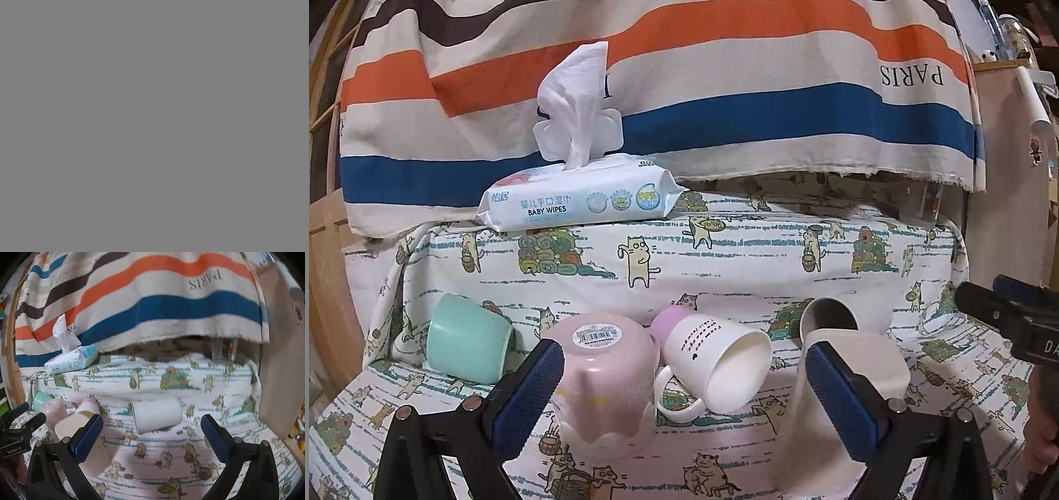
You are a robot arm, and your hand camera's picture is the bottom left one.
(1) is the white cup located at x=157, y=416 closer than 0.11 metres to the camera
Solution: no
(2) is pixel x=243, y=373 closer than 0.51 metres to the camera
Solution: yes
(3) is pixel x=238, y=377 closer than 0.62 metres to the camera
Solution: yes
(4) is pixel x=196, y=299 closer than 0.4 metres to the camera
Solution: yes
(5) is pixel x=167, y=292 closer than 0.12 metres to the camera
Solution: no
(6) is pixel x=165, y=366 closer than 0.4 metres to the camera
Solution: yes
